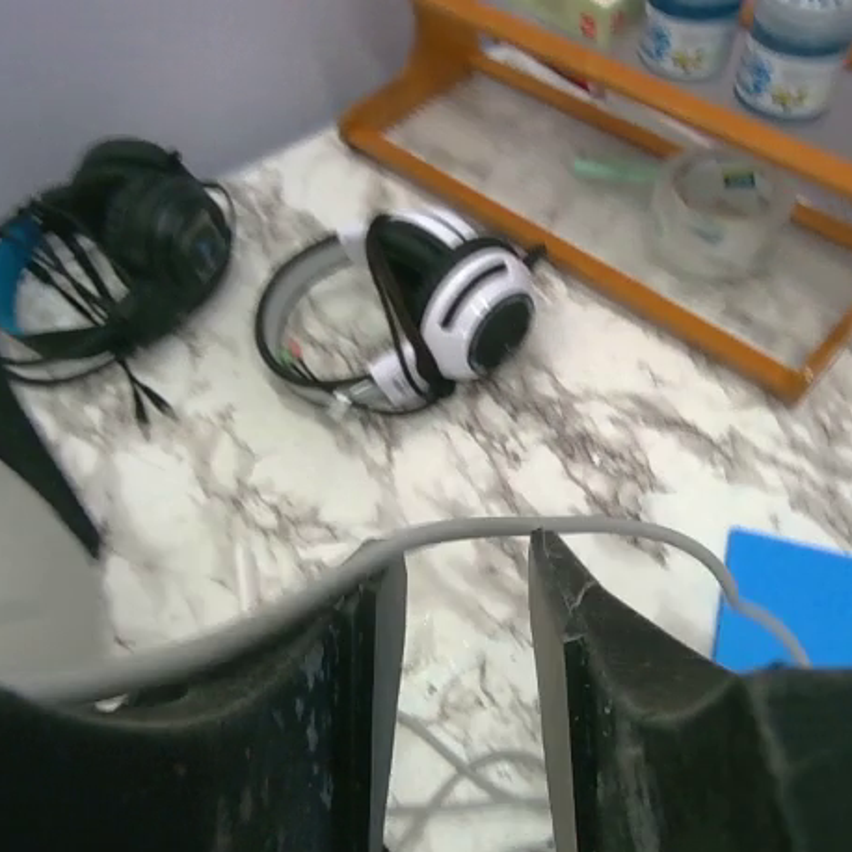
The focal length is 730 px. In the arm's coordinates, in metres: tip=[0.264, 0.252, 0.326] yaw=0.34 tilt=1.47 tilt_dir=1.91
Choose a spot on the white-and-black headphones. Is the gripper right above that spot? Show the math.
White-and-black headphones: at (454, 283)
Going straight down, the gripper lands at: (494, 801)
Gap right in the picture ~ -0.022 m
Gap up in the picture ~ 0.300 m
Picture right, in the arm's axes = (cos(yaw), sin(yaw)) = (cos(0.34), sin(0.34)) = (0.943, 0.333)
Picture up, in the arm's axes = (-sin(yaw), cos(yaw)) = (-0.333, 0.943)
Move = gap right * picture right + gap up * picture up = -0.022 * (0.943, 0.333) + 0.300 * (-0.333, 0.943) = (-0.121, 0.276) m
Target = tip + move = (0.264, 0.252) + (-0.121, 0.276) = (0.143, 0.528) m
Length of the move = sqrt((-0.121)**2 + 0.276**2) = 0.301 m
Lined up (within 0.02 m)? 0.301 >= 0.02, so no
